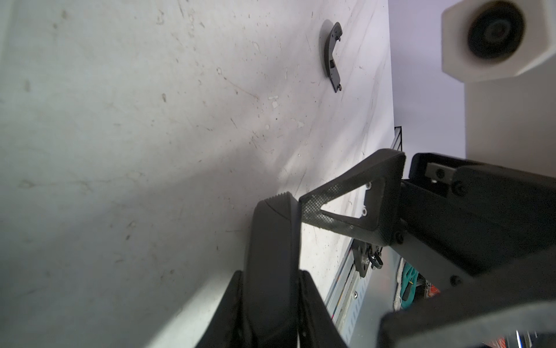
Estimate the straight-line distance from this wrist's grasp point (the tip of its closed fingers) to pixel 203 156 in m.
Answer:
0.068

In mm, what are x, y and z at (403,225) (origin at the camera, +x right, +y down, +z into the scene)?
(93, 36, 140)

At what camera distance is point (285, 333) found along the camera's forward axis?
60 millimetres

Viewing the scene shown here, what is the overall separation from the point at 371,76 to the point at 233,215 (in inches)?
13.02

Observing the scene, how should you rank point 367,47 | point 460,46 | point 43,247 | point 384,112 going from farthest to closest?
point 384,112, point 367,47, point 460,46, point 43,247

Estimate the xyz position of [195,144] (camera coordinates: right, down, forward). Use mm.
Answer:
(-39, -13, 97)

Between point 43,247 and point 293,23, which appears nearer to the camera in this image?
point 43,247

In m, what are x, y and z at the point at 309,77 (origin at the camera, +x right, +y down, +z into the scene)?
(0.033, -0.079, 0.177)

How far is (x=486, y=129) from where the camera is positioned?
98mm

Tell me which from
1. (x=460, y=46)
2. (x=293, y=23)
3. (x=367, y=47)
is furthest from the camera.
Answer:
(x=367, y=47)

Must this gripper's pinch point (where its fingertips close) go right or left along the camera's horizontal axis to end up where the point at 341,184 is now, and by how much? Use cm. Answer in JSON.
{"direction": "right", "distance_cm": 4.4}

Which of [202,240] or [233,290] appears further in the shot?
[202,240]

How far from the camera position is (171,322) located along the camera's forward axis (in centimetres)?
9.3

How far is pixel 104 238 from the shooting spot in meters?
0.072

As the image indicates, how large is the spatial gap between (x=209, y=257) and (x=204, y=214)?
0.023 metres

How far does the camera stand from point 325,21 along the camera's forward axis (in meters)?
0.195

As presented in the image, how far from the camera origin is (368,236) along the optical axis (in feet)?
0.470

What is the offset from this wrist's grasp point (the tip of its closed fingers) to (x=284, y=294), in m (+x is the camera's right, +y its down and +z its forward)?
(0.003, -0.013, -0.032)

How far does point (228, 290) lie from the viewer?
0.071m

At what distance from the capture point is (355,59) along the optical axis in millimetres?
266

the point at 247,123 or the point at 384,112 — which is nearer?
the point at 247,123

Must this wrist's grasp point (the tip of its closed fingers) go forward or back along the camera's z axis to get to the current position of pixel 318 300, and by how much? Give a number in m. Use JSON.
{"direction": "back", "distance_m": 0.024}

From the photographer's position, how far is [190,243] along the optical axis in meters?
0.098

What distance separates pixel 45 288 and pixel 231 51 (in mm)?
120

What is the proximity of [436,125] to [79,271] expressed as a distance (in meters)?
0.660

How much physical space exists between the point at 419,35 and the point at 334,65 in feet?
1.211

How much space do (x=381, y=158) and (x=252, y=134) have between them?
0.088m
